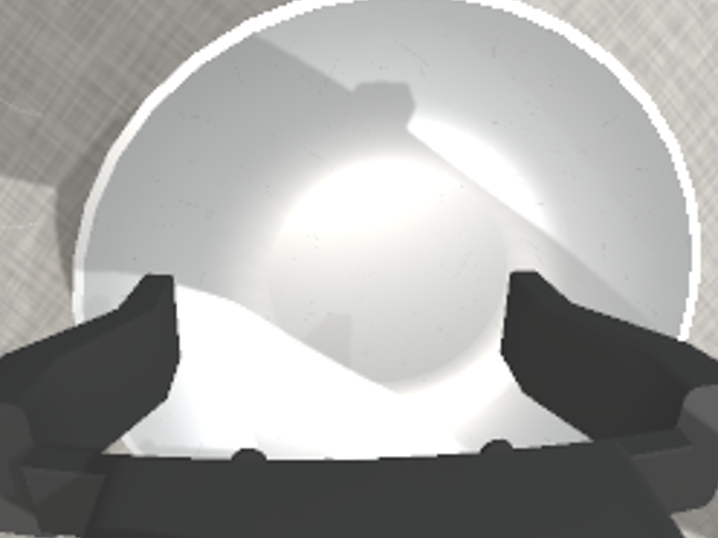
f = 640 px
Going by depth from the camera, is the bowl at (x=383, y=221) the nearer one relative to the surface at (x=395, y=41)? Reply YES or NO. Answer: NO
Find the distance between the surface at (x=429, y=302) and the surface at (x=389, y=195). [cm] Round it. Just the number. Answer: 4
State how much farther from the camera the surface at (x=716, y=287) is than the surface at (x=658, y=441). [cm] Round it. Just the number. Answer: 14
